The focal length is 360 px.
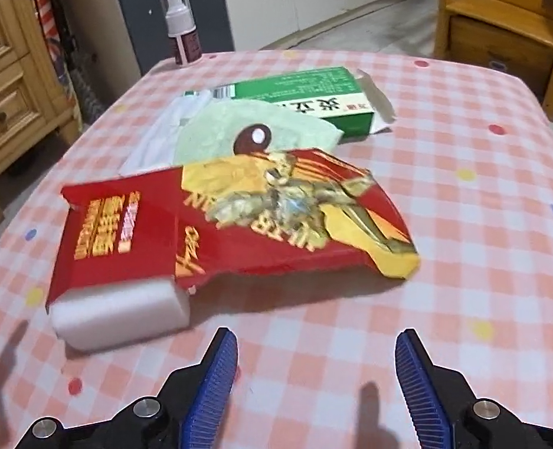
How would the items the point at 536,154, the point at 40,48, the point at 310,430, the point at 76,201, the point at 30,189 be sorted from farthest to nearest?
1. the point at 30,189
2. the point at 40,48
3. the point at 536,154
4. the point at 76,201
5. the point at 310,430

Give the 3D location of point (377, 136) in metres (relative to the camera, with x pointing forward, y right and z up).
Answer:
(0.249, 0.071, 0.064)

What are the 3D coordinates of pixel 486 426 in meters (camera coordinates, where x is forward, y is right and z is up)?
(0.060, 0.045, -0.044)

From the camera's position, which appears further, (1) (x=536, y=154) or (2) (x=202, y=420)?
(1) (x=536, y=154)

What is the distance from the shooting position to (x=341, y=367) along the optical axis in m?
0.144

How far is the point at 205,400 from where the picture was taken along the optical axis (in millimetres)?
84

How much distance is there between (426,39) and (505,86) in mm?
1444

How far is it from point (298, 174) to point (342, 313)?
75 mm

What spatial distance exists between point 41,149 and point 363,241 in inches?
59.17

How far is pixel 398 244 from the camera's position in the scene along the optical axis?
16.8cm

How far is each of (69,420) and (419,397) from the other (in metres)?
0.160

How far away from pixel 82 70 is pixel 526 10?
67.67 inches

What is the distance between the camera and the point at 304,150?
8.12 inches

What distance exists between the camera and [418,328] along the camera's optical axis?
150 mm

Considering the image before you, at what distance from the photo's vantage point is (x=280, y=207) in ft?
0.574

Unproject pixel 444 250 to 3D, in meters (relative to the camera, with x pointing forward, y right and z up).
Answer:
(0.176, 0.088, -0.013)

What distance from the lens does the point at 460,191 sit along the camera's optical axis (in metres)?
0.203

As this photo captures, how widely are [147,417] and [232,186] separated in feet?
0.437

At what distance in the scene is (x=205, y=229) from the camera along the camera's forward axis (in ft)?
0.551

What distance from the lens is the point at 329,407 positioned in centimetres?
13.3

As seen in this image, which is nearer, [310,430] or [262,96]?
[310,430]

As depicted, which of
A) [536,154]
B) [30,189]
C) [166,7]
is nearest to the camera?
[536,154]

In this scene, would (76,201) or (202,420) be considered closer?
(202,420)
